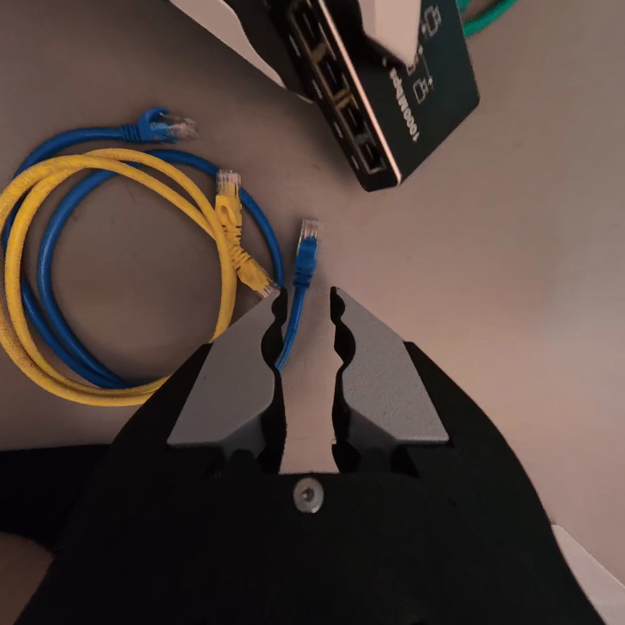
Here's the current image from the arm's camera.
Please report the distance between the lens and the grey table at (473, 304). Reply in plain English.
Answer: It's about 17.1cm away.
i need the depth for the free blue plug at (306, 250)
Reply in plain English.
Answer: It's 14.9cm away.
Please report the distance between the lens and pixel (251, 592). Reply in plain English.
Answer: The camera is 4.0cm from pixel (251, 592).
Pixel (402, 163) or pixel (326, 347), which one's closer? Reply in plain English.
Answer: Pretty sure it's pixel (402, 163).
